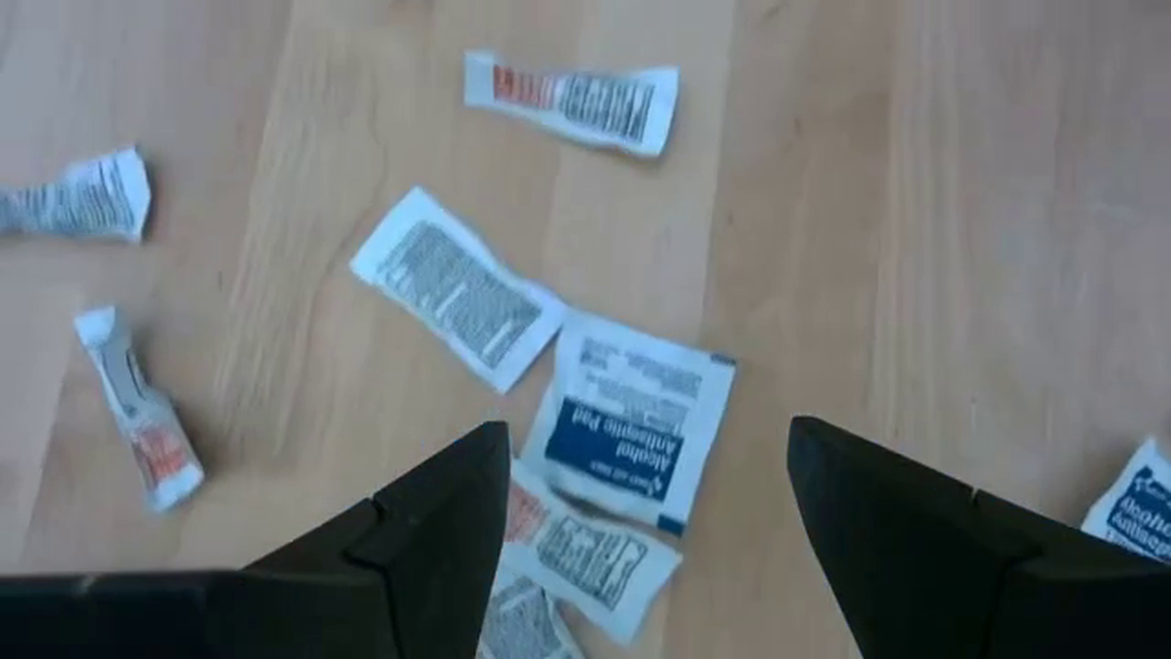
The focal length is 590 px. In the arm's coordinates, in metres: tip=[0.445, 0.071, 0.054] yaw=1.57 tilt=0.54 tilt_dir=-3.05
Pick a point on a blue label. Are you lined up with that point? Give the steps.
Blue label: pixel (628, 454)
Going straight down, the gripper lands at: (640, 442)
Offset right in the image ~ -0.004 m
Offset up in the image ~ -0.003 m
Image right, in the arm's axes = (cos(yaw), sin(yaw)) = (cos(1.57), sin(1.57)) = (0.001, 1.000)
Image up, in the arm's axes = (-sin(yaw), cos(yaw)) = (-1.000, 0.001)
Move = offset right * image right + offset up * image up = -0.004 * (0.001, 1.000) + (-0.003) * (-1.000, 0.001) = (0.003, -0.004) m
Target = tip + move = (0.445, 0.071) + (0.003, -0.004) = (0.448, 0.067) m
Length of the move = sqrt(0.003**2 + (-0.004)**2) = 0.005 m
Lined up (within 0.02 m)? 0.005 < 0.02, so yes
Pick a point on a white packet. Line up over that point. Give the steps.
White packet: pixel (604, 108)
Going straight down, the gripper lands at: (640, 442)
Offset right in the image ~ -0.009 m
Offset up in the image ~ 0.097 m
Image right, in the arm's axes = (cos(yaw), sin(yaw)) = (cos(1.57), sin(1.57)) = (0.001, 1.000)
Image up, in the arm's axes = (-sin(yaw), cos(yaw)) = (-1.000, 0.001)
Move = offset right * image right + offset up * image up = -0.009 * (0.001, 1.000) + 0.097 * (-1.000, 0.001) = (-0.097, -0.009) m
Target = tip + move = (0.445, 0.071) + (-0.097, -0.009) = (0.348, 0.062) m
Length of the move = sqrt((-0.097)**2 + (-0.009)**2) = 0.097 m
Lined up already (within 0.02 m)? 0.097 >= 0.02, so no
